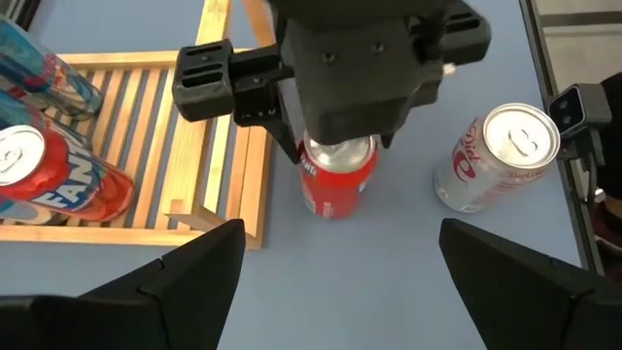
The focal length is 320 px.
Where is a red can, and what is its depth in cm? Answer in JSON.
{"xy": [335, 177], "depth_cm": 23.4}
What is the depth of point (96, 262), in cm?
34.1
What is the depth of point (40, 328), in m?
0.036
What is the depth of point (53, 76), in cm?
34.3
